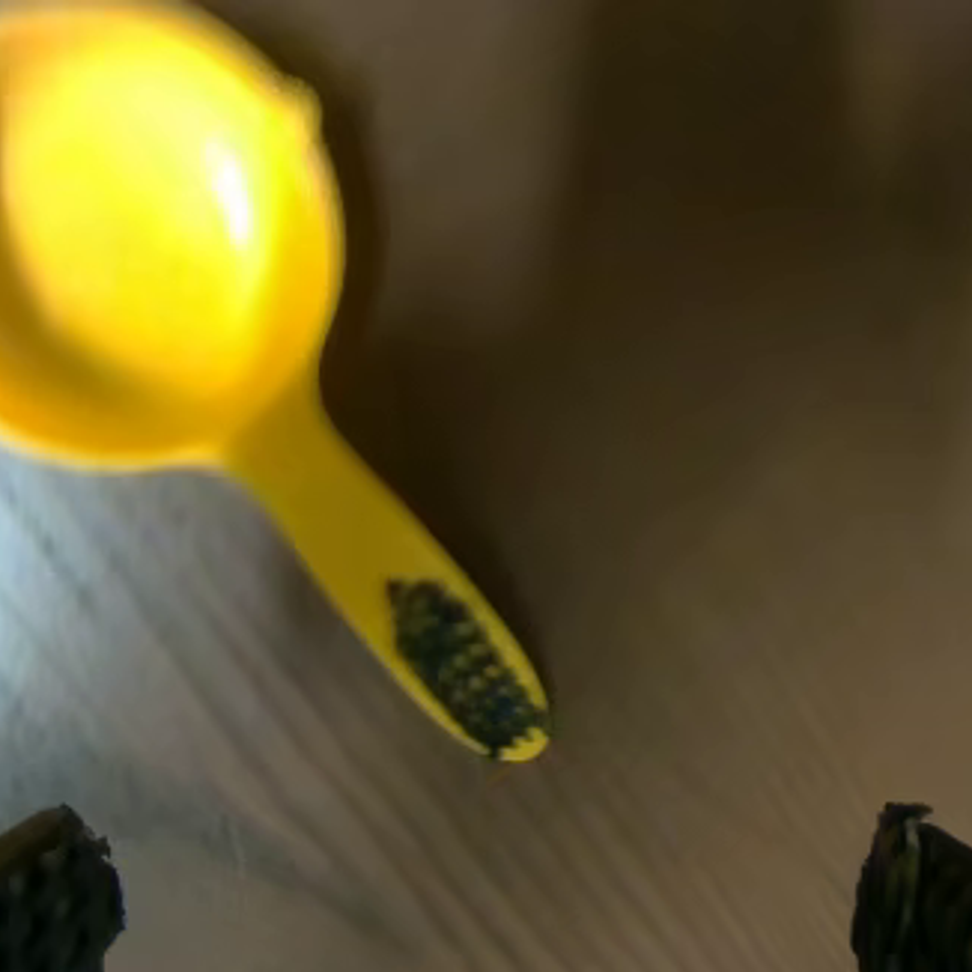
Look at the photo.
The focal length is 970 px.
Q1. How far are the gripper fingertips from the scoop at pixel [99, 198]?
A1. Roughly 0.136m

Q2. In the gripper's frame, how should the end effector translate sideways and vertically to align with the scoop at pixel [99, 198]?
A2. Left: 0.068m, up: 0.051m

